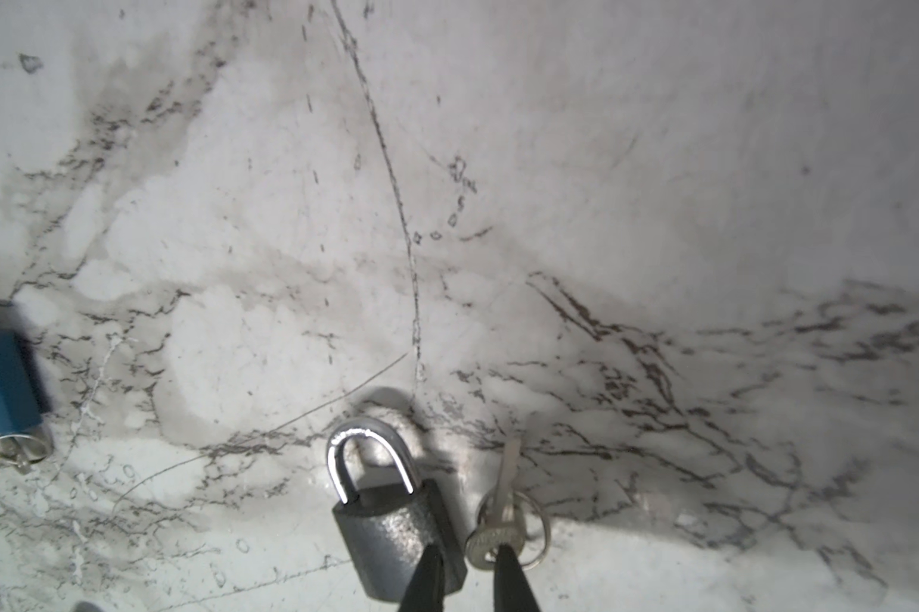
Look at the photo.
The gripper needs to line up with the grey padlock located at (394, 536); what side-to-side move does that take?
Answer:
Approximately 1.9 cm to the left.
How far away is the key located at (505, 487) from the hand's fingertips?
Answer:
Something like 2.0 cm.
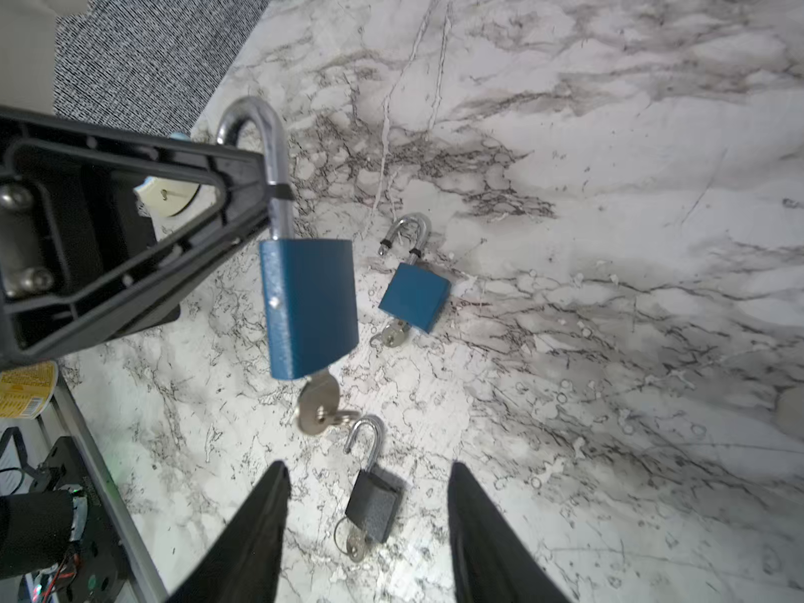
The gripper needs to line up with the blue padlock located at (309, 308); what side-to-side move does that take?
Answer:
Approximately 1.5 cm to the left.
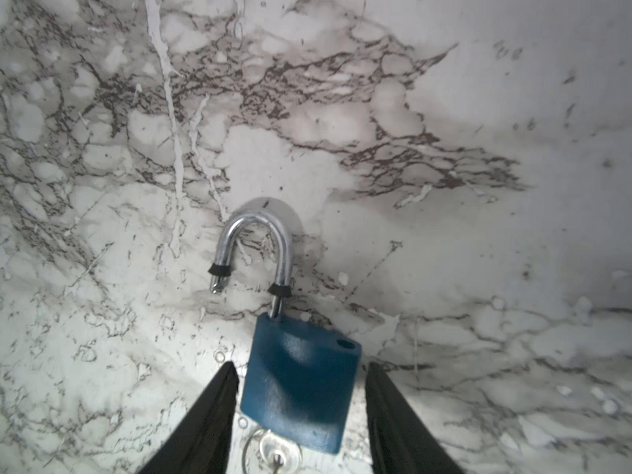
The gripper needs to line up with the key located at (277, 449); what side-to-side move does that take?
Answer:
Approximately 1.1 cm to the left.
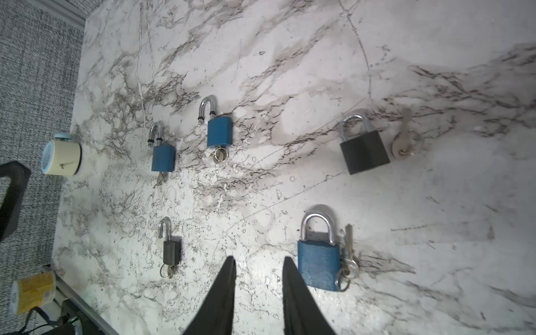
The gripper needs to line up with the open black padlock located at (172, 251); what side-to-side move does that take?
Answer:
Approximately 12.2 cm to the left.
